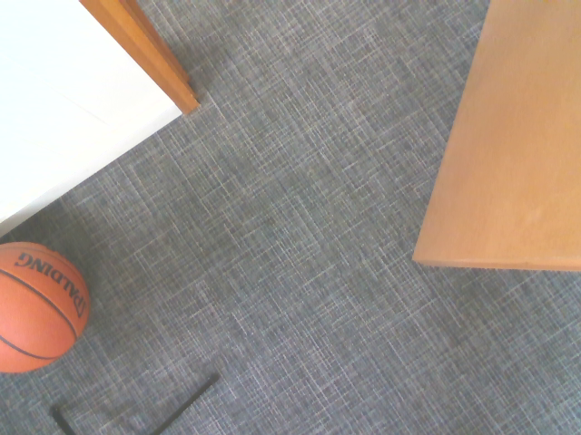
Operator: is the point at column 71, row 372 further away than 82 centimeters from cam
Robot: yes
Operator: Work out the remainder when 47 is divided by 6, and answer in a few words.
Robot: The remainder is 5.
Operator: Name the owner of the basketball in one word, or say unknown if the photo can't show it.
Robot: Unknown
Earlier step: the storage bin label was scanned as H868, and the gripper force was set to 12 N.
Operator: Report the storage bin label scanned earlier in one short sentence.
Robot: The storage bin label was scanned as H868.
Operator: Which is further off, the spot located at column 508, row 162 or the point at column 272, row 91?
Robot: point at column 272, row 91
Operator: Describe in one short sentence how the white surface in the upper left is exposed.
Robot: The white surface is very bright and looks overexposed in places.
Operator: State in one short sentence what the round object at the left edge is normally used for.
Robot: It is a ball normally used for playing basketball.
